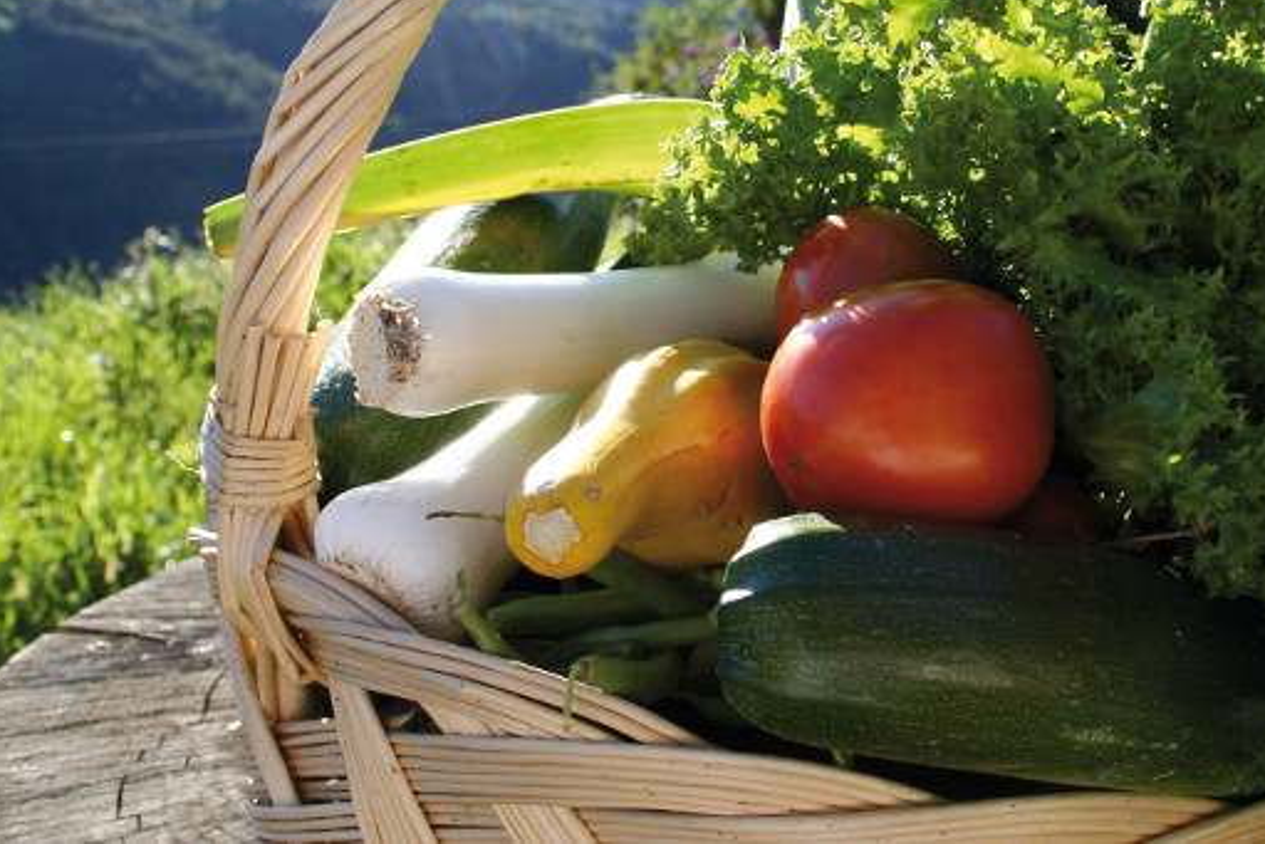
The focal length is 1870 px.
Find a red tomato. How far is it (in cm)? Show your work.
Position in the image: (912, 404)
Edge pixels: (761, 414), (1053, 397)
Span in the image = √((1053 − 761)² + (414 − 397)²) = 292 px
Actual span ≈ 7.8 cm
Depth = focal length × actual span ÷ span in the image = 1870 × 7.8 ÷ 292 = 50.0 cm
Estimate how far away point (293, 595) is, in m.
0.523
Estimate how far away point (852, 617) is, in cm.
46.9
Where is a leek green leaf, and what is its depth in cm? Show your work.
Position in the image: (503, 162)
Edge pixels: (206, 226), (711, 107)
Span in the image = √((711 − 206)² + (226 − 107)²) = 519 px
Actual span ≈ 18.8 cm
Depth = focal length × actual span ÷ span in the image = 1870 × 18.8 ÷ 519 = 67.7 cm
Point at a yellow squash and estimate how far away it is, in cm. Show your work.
Position in the image: (652, 466)
Edge pixels: (518, 558), (766, 372)
Span in the image = √((766 − 518)² + (558 − 372)²) = 310 px
Actual span ≈ 9.0 cm
Depth = focal length × actual span ÷ span in the image = 1870 × 9.0 ÷ 310 = 54.3 cm
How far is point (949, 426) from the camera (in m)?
0.492
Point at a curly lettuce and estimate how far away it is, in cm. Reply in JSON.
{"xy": [1243, 288], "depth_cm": 50.7}
